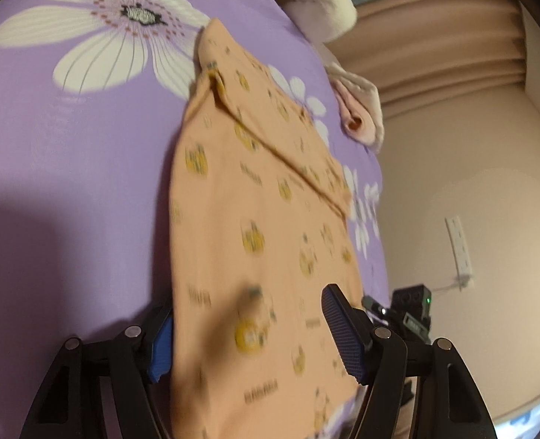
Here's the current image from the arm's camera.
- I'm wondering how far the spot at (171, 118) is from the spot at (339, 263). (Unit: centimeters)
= 28.2
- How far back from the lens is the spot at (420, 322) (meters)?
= 0.286
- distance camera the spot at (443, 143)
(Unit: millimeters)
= 1133
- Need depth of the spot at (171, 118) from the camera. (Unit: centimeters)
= 13.4
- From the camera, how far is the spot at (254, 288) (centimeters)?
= 14.8
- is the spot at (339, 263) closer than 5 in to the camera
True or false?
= false
